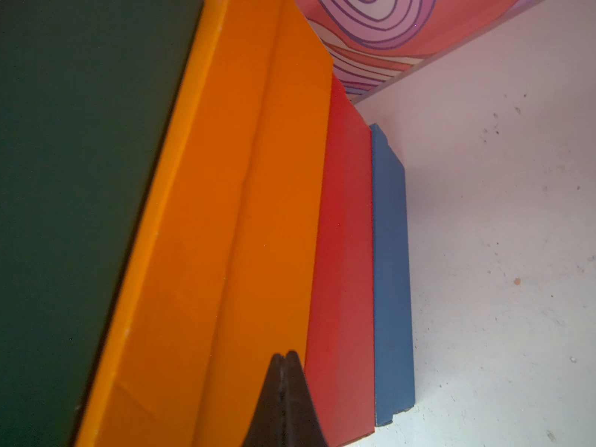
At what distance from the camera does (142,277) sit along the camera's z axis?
0.10m

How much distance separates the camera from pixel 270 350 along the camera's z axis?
0.489 ft

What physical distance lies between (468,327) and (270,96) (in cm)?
33.1

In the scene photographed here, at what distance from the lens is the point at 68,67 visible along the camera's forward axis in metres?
0.10

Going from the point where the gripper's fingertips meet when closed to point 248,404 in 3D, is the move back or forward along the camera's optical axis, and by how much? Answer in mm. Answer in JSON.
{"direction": "forward", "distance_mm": 39}

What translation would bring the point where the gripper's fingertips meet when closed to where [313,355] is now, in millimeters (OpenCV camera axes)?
(14, 39, 88)

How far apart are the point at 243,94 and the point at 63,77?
0.275 feet

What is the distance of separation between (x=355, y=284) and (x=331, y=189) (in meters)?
0.09

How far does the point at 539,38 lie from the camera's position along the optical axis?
1.242 ft

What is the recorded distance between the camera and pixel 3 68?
8.3 centimetres

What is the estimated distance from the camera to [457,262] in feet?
1.12

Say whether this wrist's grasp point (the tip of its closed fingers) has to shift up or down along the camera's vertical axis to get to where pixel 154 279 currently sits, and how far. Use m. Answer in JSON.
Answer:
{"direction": "up", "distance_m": 0.028}

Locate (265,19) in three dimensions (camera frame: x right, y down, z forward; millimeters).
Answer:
(-23, -132, 173)

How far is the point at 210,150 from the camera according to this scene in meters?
0.13

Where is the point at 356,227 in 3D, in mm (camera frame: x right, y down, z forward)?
(60, 4, 263)

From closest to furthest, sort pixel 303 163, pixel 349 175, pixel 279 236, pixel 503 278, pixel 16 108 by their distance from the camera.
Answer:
pixel 16 108
pixel 279 236
pixel 303 163
pixel 349 175
pixel 503 278

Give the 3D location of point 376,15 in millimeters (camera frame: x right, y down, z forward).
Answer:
(139, -347, 453)

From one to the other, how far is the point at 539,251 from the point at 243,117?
1.155ft

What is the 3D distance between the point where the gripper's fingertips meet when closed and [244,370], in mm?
52

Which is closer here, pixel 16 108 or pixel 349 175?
pixel 16 108

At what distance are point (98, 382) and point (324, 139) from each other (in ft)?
0.67

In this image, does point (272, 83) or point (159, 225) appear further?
point (272, 83)

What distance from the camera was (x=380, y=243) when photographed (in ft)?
0.99

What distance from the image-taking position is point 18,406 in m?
0.08

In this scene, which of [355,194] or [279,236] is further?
[355,194]

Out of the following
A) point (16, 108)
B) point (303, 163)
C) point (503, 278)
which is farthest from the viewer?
point (503, 278)

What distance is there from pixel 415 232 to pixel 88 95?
398mm
